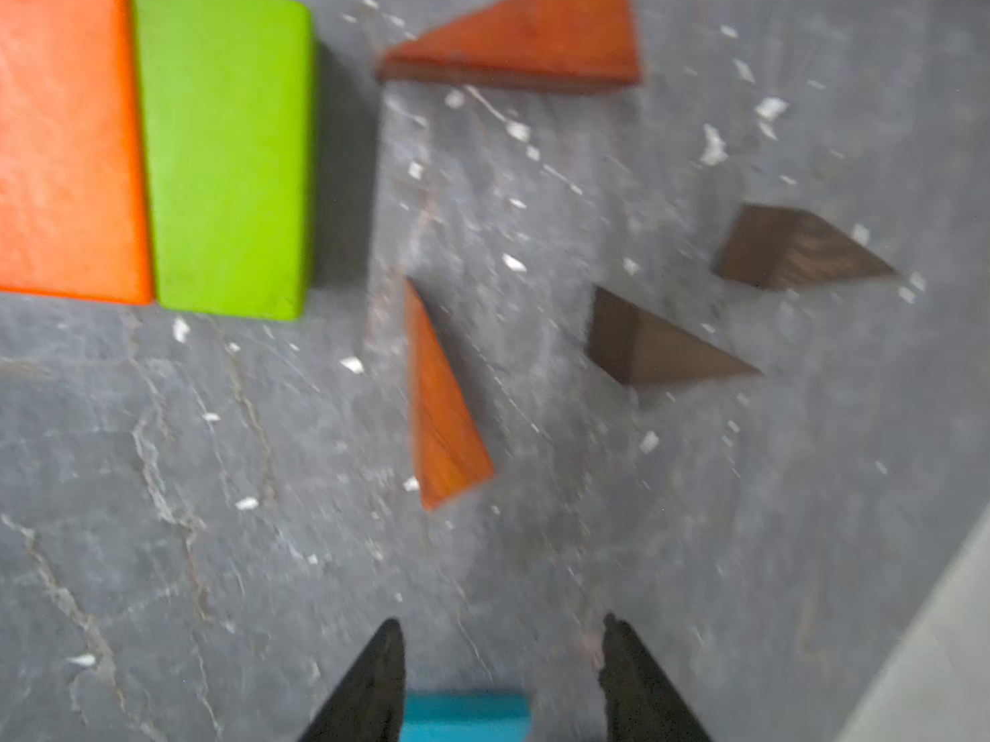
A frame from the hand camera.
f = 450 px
What tool-frame translation puts the tip on the orange brick at <38, 141> in mm? A rough figure will do. Reply in plain English. 86 mm to the left, 88 mm up and 27 mm forward.
In the wrist-mounted camera's picture, how far above or below the tool's aim does the blue bar at <464, 724> appear in mm? A rough figure will do. Reply in plain English. Approximately 145 mm down.
With 30 mm more along my pointing direction, would I still be short of the blue bar at <464, 724>? Answer yes or no. Yes.
how far is the blue bar at <464, 724> off the gripper centerline, left or right in mm? A rough figure will do. Reply in plain English. Best guess: 24 mm to the left.
